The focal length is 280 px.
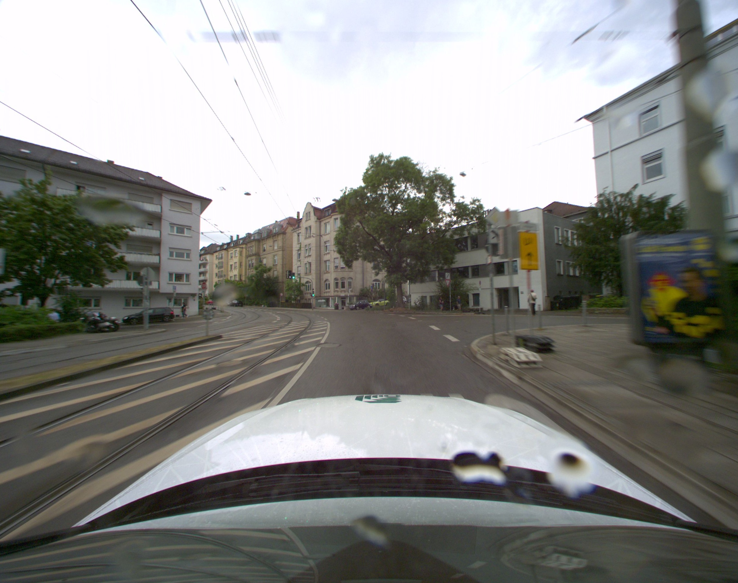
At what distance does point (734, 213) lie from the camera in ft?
60.9

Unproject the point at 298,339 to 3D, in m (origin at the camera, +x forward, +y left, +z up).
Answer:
(9.94, 2.73, -1.75)

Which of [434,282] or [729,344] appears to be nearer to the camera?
[729,344]

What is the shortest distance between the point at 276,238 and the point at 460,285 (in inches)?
2037

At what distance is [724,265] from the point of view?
176 inches

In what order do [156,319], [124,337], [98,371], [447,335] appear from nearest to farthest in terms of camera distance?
1. [98,371]
2. [447,335]
3. [124,337]
4. [156,319]

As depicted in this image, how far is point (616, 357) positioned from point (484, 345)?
2.57 metres

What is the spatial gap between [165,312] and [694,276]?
3618 cm

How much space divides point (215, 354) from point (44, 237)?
2033cm

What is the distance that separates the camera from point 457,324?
13.4 meters

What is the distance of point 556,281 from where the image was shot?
90.6 feet

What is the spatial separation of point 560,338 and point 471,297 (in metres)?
24.1

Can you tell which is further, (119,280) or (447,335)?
(119,280)

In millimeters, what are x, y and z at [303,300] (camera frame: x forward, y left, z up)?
(56332, 14445, -2186)

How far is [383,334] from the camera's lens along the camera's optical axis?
1070cm

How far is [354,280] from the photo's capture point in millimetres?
50810

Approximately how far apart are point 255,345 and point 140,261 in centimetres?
2942

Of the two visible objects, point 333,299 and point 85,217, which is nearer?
point 85,217

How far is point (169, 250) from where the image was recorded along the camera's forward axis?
31.6m

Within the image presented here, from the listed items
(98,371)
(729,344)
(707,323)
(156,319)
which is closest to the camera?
(707,323)

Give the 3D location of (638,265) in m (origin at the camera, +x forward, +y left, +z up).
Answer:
(4.51, -4.33, 0.39)

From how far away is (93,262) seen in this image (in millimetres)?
18767

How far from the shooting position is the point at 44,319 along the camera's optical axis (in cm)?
1316
